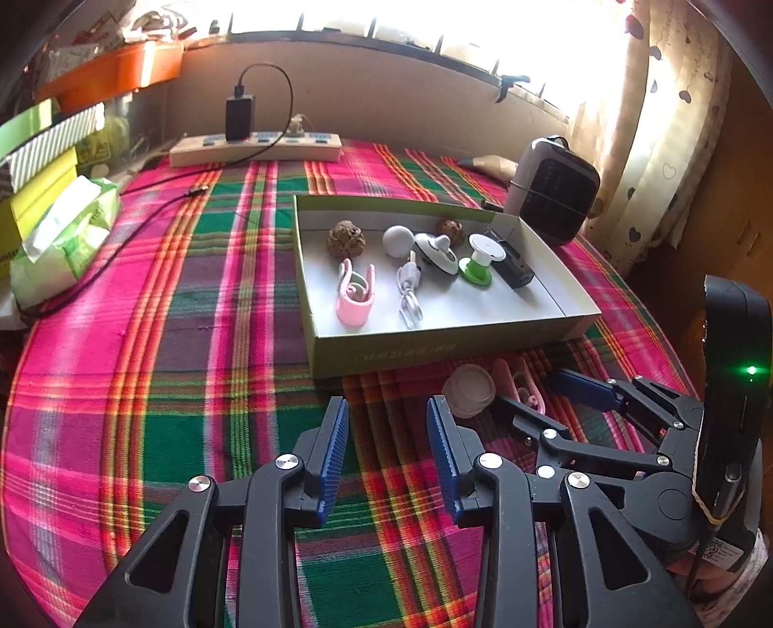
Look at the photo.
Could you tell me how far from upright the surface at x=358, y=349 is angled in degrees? 2
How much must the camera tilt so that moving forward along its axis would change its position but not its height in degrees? 45
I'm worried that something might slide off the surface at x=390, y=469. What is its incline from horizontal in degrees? 0
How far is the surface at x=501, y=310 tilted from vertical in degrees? 89
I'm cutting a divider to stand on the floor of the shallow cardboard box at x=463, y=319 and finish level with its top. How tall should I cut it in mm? 36
